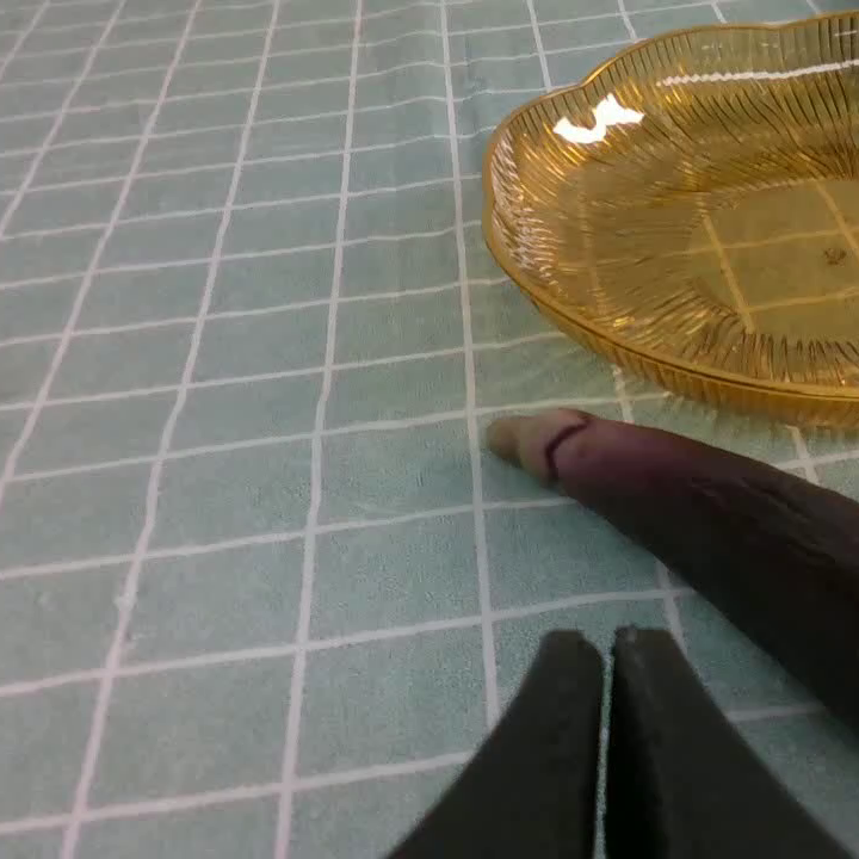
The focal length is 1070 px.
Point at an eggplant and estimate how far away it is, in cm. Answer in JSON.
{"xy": [856, 600], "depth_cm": 22.5}
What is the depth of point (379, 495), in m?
0.31
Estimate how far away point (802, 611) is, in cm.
23.2
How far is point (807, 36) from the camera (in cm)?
43.5
